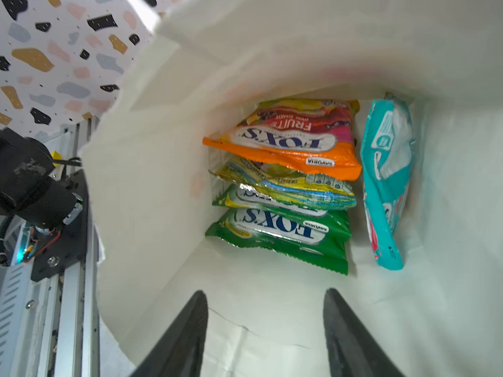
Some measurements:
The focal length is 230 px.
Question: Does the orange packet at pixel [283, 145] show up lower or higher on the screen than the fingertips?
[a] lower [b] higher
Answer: b

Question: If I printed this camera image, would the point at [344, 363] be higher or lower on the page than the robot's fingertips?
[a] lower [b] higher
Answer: a

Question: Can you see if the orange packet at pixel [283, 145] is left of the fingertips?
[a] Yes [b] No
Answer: b

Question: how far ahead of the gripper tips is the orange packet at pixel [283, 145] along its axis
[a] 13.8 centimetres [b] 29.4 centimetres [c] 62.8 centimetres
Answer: a

